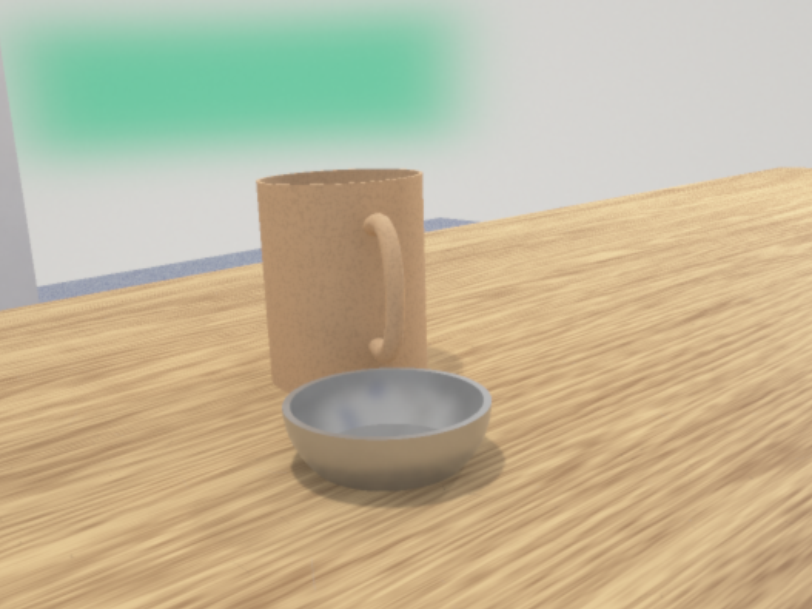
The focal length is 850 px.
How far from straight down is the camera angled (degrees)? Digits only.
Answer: 76
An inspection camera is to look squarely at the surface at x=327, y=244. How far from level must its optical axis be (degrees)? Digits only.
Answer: 0
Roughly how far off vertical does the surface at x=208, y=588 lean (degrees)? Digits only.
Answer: 90
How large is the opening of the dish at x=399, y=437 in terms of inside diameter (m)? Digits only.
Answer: 0.087
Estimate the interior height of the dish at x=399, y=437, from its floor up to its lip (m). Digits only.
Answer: 0.025
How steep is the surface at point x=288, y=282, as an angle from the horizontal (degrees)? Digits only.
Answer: 90
